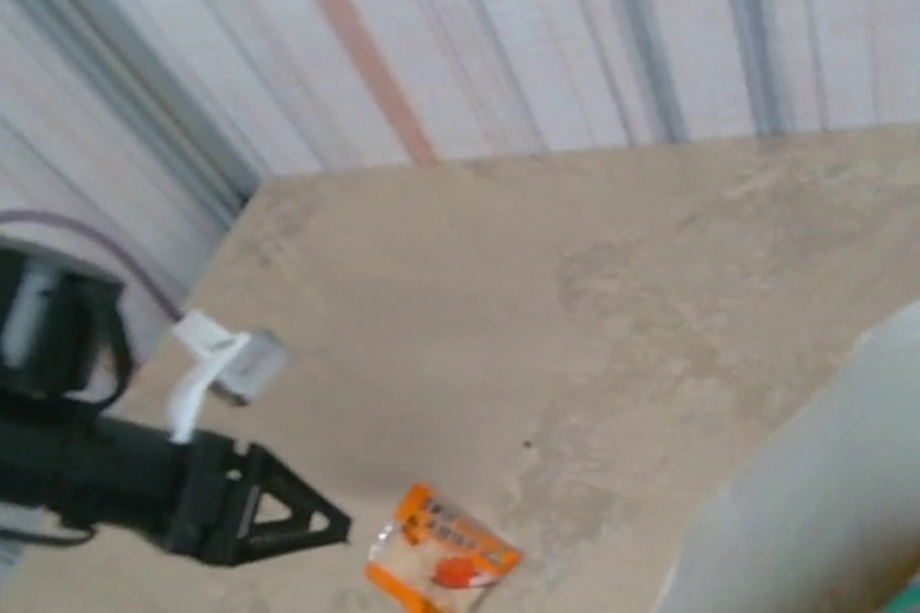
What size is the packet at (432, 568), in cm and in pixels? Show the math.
Real size ≈ 7.6 cm
Opposite edges: (404, 608), (471, 516)
Size in pixels = √((471 - 404)² + (608 - 516)²) = 114 px
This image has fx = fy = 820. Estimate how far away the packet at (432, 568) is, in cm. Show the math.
Distance = focal length · real size / size in pixels = 820 · 7.6 / 114 = 54.7 cm
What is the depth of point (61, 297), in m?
0.38
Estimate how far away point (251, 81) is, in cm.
84.9
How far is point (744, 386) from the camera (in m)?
0.54
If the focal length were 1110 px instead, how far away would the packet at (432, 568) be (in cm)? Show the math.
Distance = focal length · real size / size in pixels = 1110 · 7.6 / 114 = 74.0 cm
